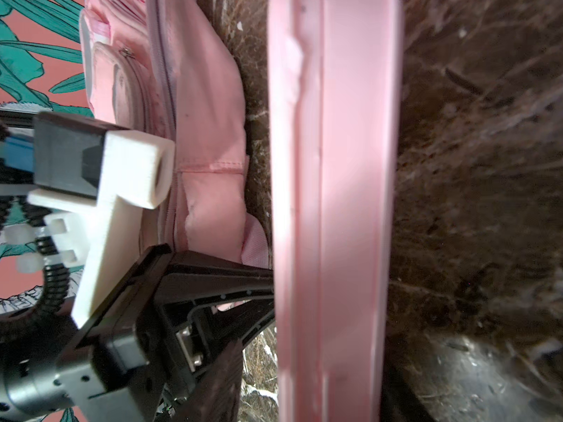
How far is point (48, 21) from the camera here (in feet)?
1.72

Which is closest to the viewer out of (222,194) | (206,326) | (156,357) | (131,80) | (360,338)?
(360,338)

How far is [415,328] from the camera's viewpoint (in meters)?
0.11

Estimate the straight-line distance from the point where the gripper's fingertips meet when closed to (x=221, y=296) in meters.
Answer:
0.06

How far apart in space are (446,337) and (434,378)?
0.072 feet

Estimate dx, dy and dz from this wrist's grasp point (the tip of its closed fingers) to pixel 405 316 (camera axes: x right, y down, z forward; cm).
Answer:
(5.6, -0.4, 1.9)

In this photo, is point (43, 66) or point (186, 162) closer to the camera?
point (186, 162)

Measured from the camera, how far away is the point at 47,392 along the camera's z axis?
12.2cm

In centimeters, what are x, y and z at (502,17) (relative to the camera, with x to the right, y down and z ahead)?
(7.4, -6.1, 7.6)

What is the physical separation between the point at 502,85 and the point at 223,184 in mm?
152

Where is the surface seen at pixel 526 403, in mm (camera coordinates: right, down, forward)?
(91, 67, 79)

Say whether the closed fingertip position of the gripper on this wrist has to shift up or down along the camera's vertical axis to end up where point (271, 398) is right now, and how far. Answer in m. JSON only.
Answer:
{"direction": "down", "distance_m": 0.111}

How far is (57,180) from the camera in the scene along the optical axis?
11.0cm

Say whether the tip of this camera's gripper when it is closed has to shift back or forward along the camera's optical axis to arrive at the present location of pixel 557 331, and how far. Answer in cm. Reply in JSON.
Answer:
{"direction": "back", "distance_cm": 2.1}

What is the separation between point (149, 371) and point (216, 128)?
0.14 metres

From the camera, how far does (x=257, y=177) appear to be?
0.634 feet

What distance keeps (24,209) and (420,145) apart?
0.18m

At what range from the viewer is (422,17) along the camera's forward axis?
0.09 metres

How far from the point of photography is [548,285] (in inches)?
2.86

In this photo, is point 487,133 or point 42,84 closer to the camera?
point 487,133

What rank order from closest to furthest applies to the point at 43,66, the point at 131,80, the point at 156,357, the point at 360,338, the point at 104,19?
the point at 360,338
the point at 156,357
the point at 131,80
the point at 104,19
the point at 43,66

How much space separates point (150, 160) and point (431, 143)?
0.12 meters

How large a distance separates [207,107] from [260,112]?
37 mm

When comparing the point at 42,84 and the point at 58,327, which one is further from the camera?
the point at 42,84

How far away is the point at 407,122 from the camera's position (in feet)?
0.34

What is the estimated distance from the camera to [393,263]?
0.11 metres

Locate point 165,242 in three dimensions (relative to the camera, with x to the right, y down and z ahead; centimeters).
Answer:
(-8.5, 2.2, 18.2)
